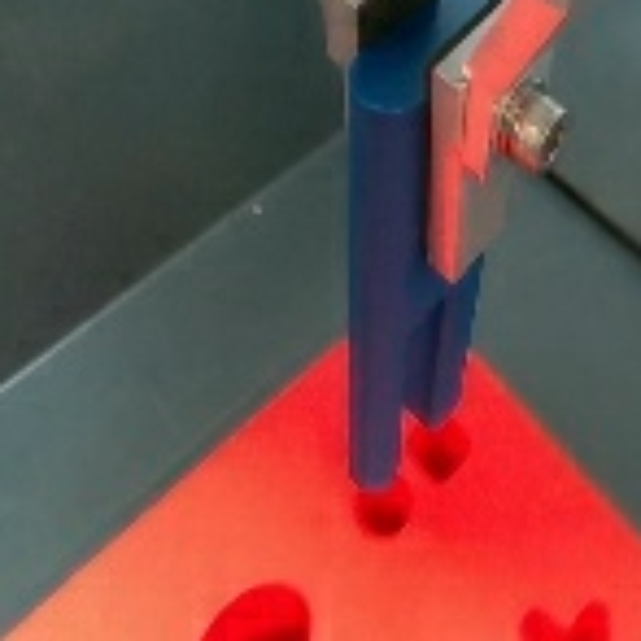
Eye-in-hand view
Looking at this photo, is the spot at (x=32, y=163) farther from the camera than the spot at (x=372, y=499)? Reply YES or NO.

YES.

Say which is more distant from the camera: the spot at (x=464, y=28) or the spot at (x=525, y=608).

The spot at (x=525, y=608).

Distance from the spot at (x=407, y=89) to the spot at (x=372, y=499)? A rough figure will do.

130 millimetres.

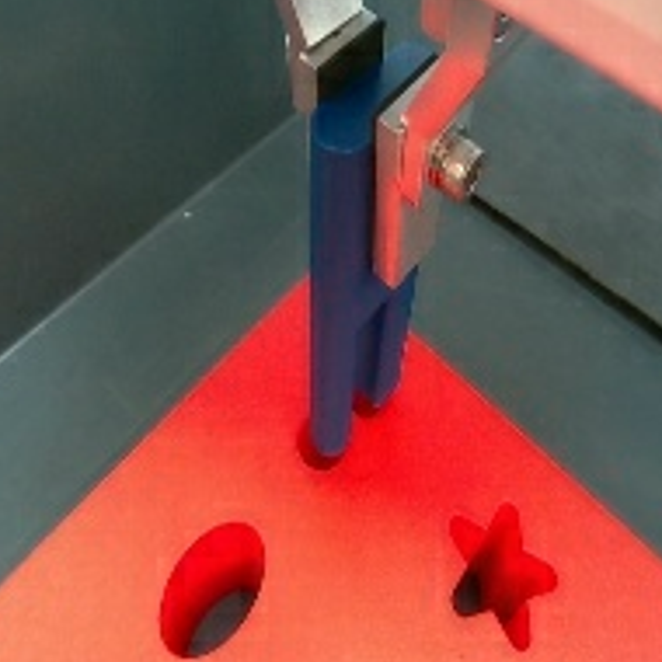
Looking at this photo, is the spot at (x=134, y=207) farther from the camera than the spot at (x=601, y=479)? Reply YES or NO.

YES.

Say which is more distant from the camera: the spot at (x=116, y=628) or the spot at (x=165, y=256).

The spot at (x=165, y=256).

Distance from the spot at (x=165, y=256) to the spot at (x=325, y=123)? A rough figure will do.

204 millimetres.

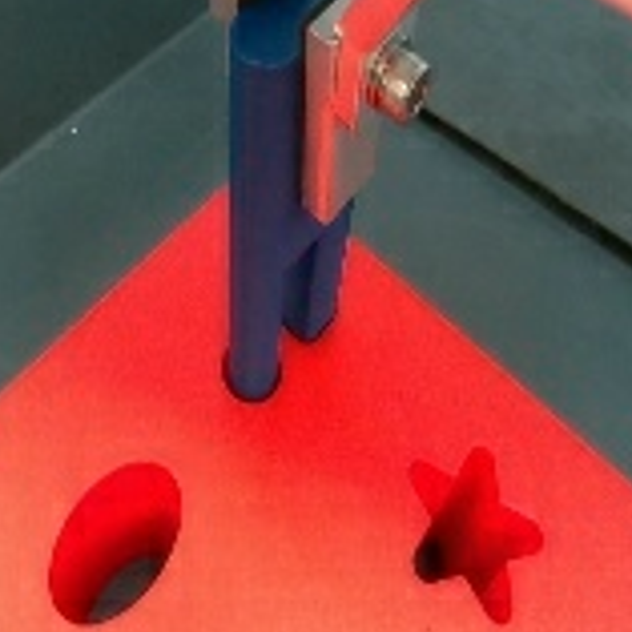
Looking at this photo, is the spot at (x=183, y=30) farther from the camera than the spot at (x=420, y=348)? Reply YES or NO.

YES.

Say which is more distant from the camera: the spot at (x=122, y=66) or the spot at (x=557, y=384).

The spot at (x=122, y=66).

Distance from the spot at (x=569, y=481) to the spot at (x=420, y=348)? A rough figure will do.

51 millimetres.

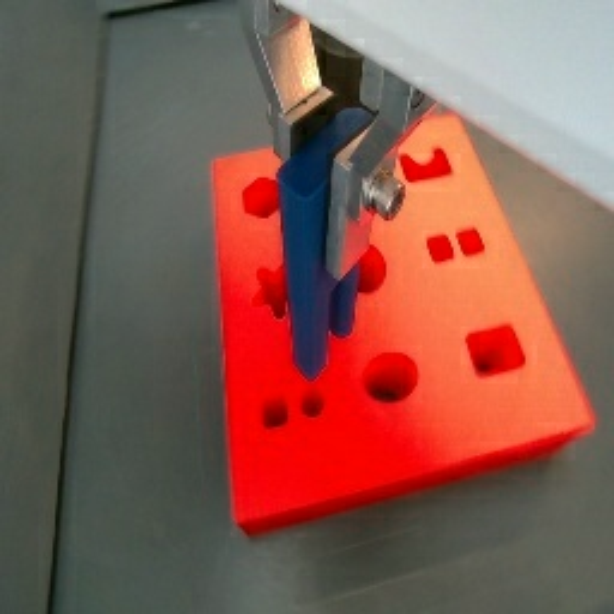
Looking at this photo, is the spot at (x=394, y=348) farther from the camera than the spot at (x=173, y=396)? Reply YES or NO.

NO.

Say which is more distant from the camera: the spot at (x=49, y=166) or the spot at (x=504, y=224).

The spot at (x=49, y=166).

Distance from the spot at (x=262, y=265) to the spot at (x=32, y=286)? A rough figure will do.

191 millimetres.

